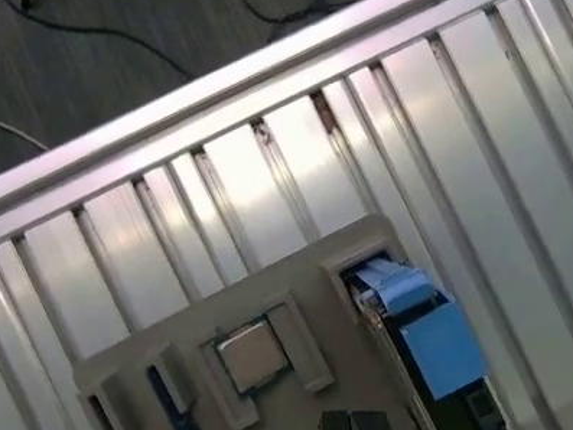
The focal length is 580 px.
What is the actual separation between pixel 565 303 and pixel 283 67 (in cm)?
22.5

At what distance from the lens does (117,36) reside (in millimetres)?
1211

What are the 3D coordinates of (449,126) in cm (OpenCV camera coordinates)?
(10.0, -5.4, 34.7)

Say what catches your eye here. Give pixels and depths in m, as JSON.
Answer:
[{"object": "small square processor chip", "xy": [253, 354], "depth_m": 0.326}]

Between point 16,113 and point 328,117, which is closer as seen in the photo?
point 328,117

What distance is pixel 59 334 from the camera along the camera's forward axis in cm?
35.0

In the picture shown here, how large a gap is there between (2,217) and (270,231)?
0.16 metres

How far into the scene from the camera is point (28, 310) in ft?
1.15

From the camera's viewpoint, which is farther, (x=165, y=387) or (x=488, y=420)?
(x=165, y=387)

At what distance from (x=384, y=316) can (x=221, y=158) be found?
0.621 feet

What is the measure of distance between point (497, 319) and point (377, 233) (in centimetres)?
9.4

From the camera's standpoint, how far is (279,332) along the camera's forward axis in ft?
1.07

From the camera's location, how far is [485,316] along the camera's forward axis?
1.119 ft

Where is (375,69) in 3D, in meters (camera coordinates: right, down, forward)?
(0.056, -0.090, 0.354)

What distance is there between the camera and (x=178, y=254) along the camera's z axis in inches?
13.76

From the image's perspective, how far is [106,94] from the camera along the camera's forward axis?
121.0cm

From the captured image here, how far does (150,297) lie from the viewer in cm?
34.8

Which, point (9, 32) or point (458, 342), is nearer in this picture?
point (458, 342)
